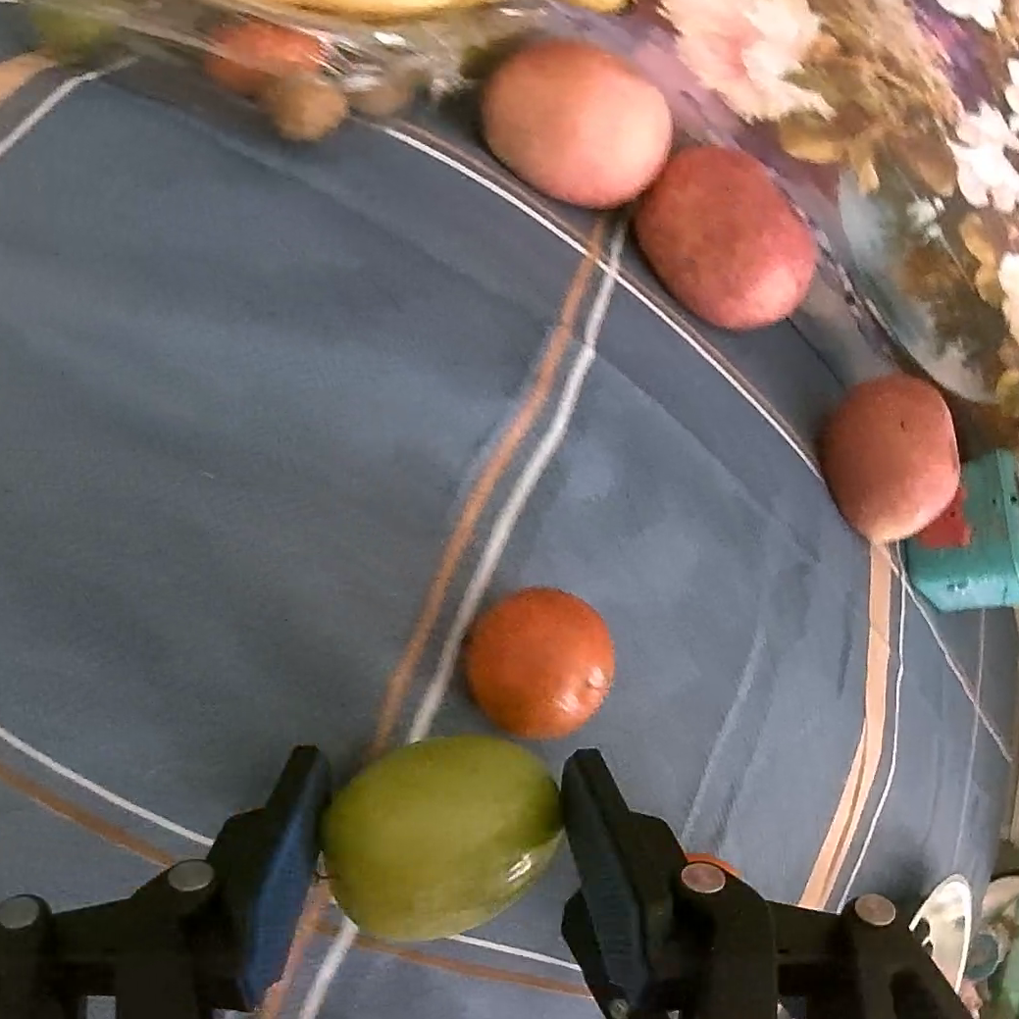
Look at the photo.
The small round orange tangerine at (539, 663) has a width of 4 cm.
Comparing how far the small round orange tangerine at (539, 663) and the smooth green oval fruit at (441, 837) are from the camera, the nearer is the smooth green oval fruit.
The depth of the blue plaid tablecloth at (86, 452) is 12 cm.
